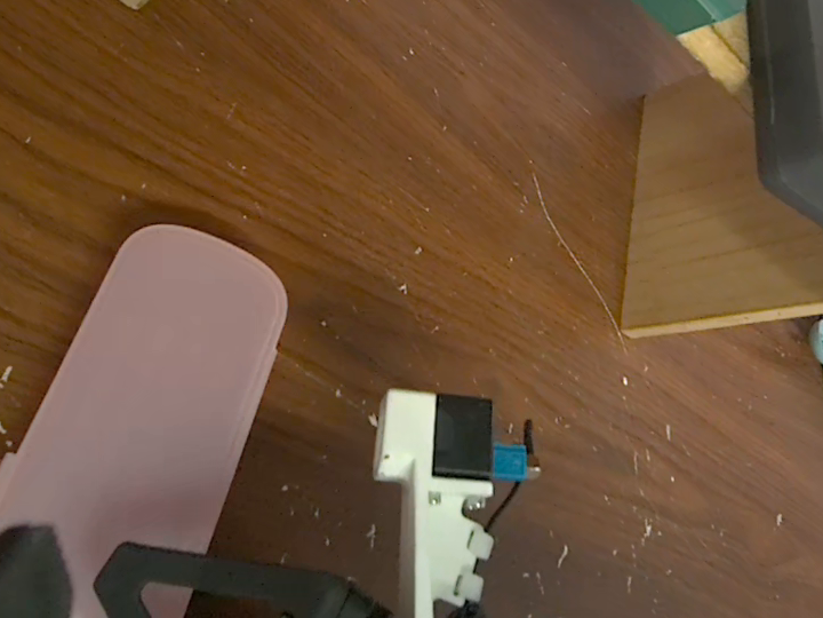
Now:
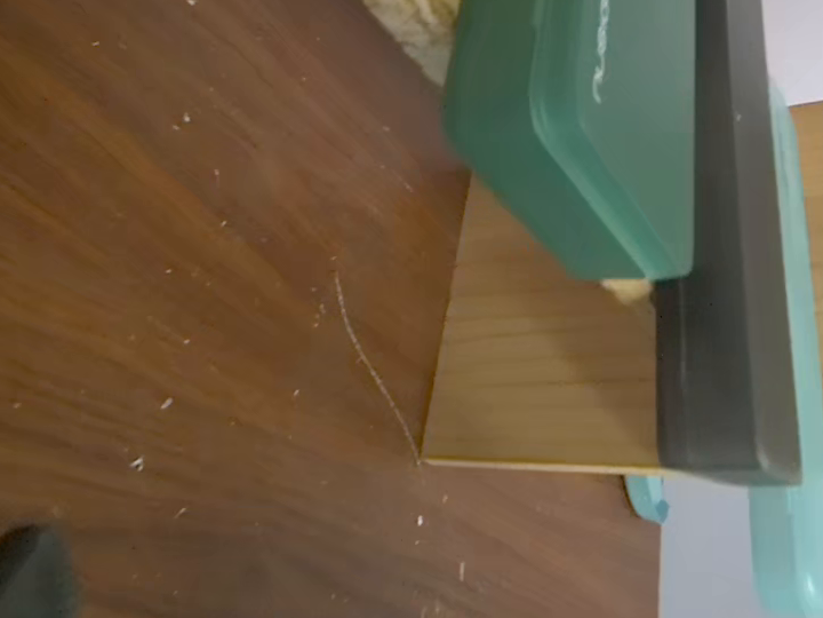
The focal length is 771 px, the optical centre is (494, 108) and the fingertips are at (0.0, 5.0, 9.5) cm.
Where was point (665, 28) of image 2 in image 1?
out of view
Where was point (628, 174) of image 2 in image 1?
out of view
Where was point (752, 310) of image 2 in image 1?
[821, 60]
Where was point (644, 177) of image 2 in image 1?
out of view
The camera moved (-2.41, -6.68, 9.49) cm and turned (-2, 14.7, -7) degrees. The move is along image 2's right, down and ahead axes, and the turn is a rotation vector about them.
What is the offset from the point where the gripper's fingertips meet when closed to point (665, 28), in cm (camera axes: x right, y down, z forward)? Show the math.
Match in image 1: out of view, so can't triangulate
Depth by eye ≈ 18.4 cm
Right of the camera = (x - centre x) × depth / focal length = (665 - 494) × 18.4 / 771 = 4.1 cm
Down from the camera = (y - centre y) × depth / focal length = (28 - 108) × 18.4 / 771 = -1.9 cm
Offset = (right, down, depth) - fingertips = (4.1, -1.9, 18.4) - (0.0, 5.0, 9.5) = (4.1, -6.9, 8.9) cm
Between the fingers? no
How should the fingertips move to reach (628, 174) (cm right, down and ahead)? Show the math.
Match in image 1: out of view, so can't triangulate
Depth by eye ≈ 15.0 cm
Right of the camera = (x - centre x) × depth / focal length = (628 - 494) × 15.0 / 771 = 2.6 cm
Down from the camera = (y - centre y) × depth / focal length = (174 - 108) × 15.0 / 771 = 1.3 cm
Offset = (right, down, depth) - fingertips = (2.6, 1.3, 15.0) - (0.0, 5.0, 9.5) = (2.6, -3.7, 5.5) cm
Between the fingers? no
